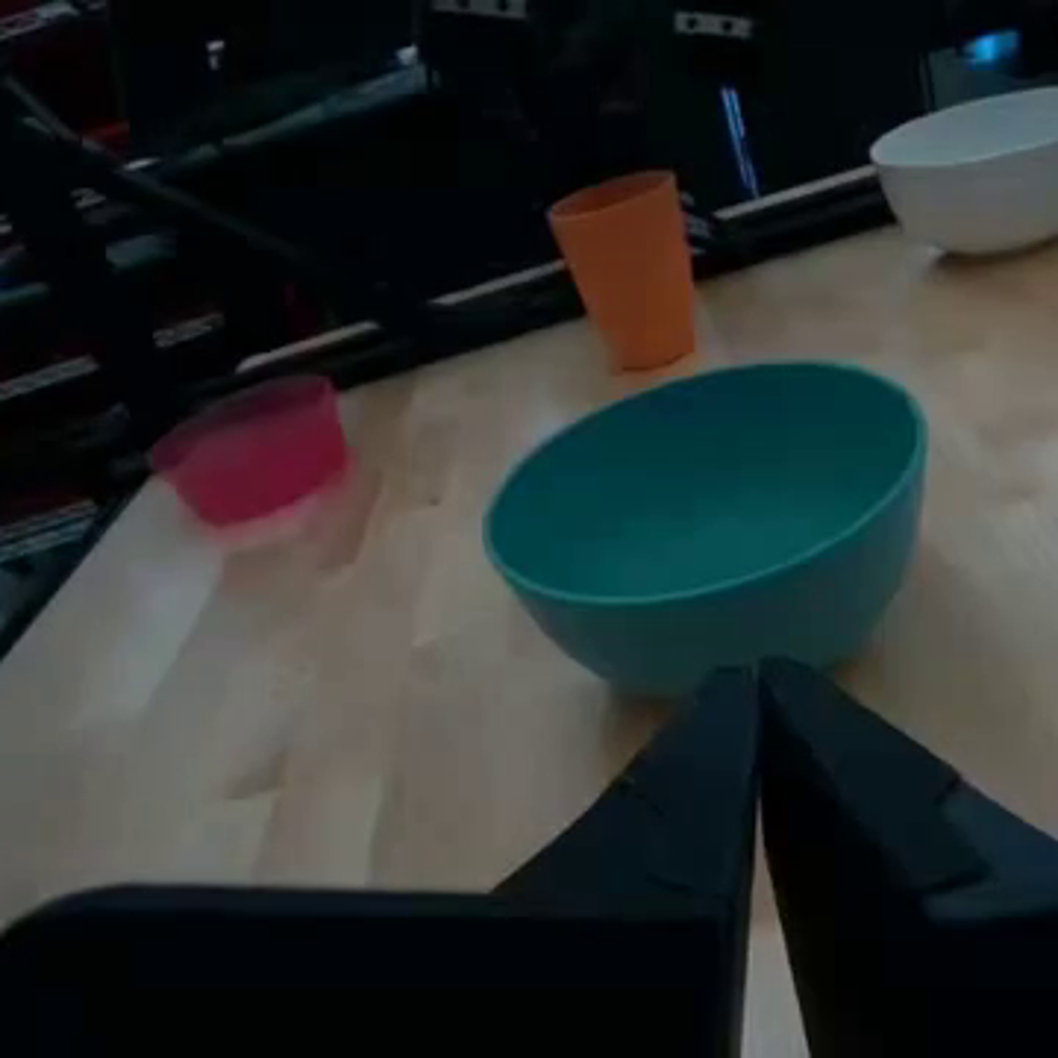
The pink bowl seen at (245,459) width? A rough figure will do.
10 centimetres
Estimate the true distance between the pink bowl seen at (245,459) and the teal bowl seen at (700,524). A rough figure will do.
31 centimetres
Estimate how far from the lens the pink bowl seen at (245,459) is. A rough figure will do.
54 centimetres
